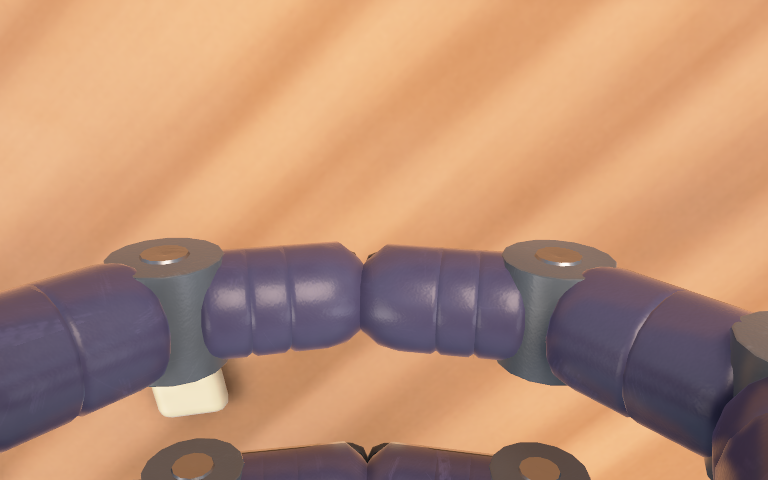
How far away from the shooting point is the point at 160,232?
0.194m

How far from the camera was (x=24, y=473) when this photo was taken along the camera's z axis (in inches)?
8.77

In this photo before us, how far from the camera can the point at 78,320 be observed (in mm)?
94

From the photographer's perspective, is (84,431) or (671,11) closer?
(671,11)

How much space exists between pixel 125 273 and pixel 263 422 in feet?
0.409

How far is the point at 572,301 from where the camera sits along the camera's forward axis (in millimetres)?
104

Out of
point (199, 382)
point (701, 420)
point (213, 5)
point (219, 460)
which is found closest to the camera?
point (701, 420)

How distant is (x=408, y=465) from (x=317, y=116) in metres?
0.096

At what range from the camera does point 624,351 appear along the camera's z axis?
9.6 centimetres

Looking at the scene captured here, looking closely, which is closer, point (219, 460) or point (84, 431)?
point (219, 460)

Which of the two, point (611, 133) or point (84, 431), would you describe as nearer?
point (611, 133)

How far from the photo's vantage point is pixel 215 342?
0.110 m

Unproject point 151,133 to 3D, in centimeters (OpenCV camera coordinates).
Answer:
(-6.4, -2.9, 18.4)

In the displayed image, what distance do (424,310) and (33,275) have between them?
5.51 inches

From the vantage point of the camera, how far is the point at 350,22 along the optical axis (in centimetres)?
17.4

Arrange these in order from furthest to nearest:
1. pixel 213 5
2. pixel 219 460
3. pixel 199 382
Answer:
pixel 199 382 > pixel 213 5 > pixel 219 460

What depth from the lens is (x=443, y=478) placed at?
0.423 feet

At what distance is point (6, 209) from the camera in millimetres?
191

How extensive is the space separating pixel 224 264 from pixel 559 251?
0.057m

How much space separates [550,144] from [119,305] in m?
0.126

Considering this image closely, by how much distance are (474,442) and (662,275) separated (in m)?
0.079

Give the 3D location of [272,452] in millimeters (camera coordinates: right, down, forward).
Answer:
(-22, 43, 135)

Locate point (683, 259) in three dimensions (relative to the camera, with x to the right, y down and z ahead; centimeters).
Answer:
(8.8, 0.6, 19.8)
